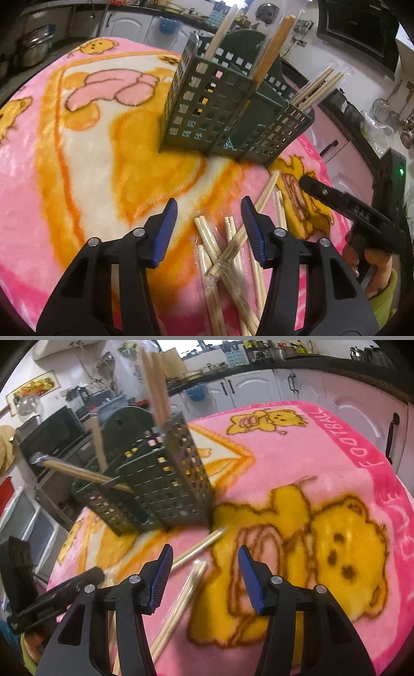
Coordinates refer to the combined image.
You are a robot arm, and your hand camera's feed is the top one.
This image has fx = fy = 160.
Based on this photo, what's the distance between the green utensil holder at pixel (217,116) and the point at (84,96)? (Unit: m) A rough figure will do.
0.20
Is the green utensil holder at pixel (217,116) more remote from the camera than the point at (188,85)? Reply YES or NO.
YES
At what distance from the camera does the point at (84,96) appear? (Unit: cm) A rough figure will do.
16
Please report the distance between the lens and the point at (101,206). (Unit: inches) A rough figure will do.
4
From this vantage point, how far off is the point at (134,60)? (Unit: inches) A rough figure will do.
12
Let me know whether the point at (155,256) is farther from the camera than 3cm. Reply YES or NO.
YES
